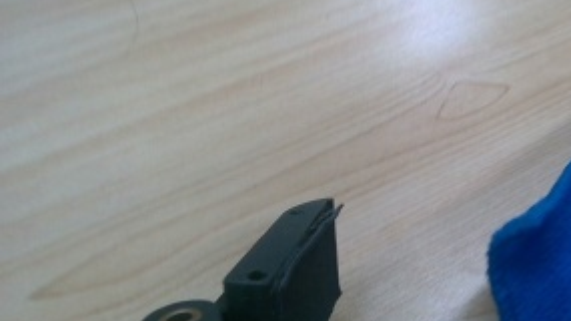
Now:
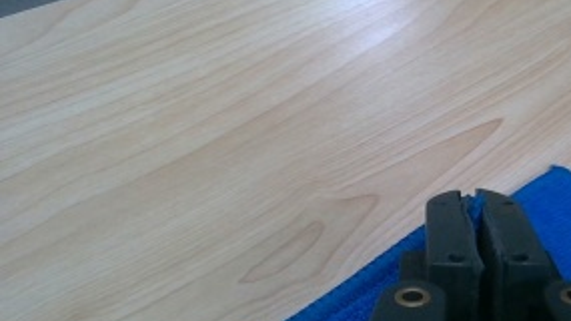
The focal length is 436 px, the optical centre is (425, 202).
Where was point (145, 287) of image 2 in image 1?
[500, 52]
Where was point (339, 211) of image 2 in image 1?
out of view
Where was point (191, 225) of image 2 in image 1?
[522, 14]
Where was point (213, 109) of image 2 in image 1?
out of view
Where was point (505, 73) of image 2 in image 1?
out of view
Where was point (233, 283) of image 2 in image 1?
out of view
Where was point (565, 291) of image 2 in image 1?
on the gripper
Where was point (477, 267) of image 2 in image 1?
on the gripper
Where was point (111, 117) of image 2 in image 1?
out of view
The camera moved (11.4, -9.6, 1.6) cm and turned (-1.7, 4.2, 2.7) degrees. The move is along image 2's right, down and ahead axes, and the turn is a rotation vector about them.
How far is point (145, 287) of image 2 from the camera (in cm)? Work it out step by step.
Same point in image 1: (500, 52)
Lens distortion: small
Without the rotation = (500, 52) rotated by (1.7, -4.2, -2.7) degrees = (461, 36)
Parallax in x = 461 − 145 = 316 px
Pixels from centre = 461 − 425 = 36 px
Depth = (focal length × move right − pixels from centre × move ahead) / parallax = (436 × 11.4 − 36 × 1.6) / 316 = (4970.4 − 57.6) / 316 = 4912.8 / 316 = 15.5 cm
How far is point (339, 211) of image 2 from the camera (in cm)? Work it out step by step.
Same point in image 1: out of view, so can't triangulate
Depth ≈ 17.7 cm
